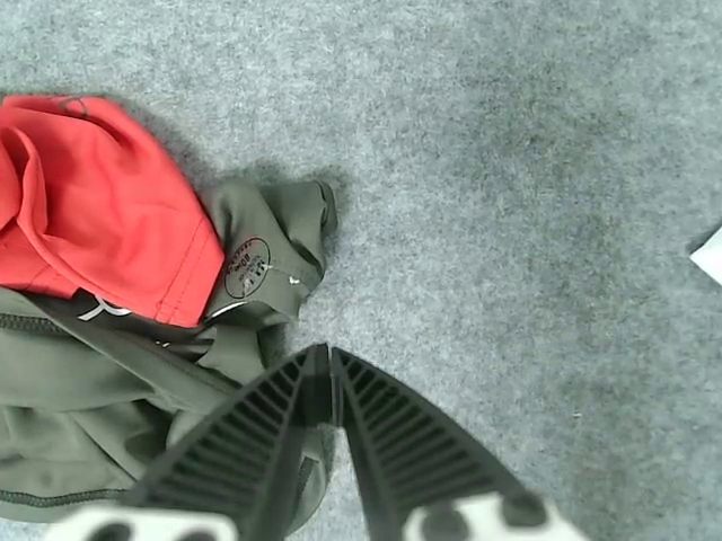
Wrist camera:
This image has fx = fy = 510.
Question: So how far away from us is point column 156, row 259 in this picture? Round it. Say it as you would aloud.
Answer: nine inches

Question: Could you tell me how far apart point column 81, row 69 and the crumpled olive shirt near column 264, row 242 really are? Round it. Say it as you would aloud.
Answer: five inches

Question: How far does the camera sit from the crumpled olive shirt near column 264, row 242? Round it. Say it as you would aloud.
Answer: nine inches

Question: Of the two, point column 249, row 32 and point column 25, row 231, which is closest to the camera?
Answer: point column 25, row 231

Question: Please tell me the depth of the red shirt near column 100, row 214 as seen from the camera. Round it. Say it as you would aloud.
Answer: nine inches

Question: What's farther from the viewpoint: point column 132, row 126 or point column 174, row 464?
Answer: point column 132, row 126

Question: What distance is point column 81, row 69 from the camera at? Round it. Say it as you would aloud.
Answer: ten inches

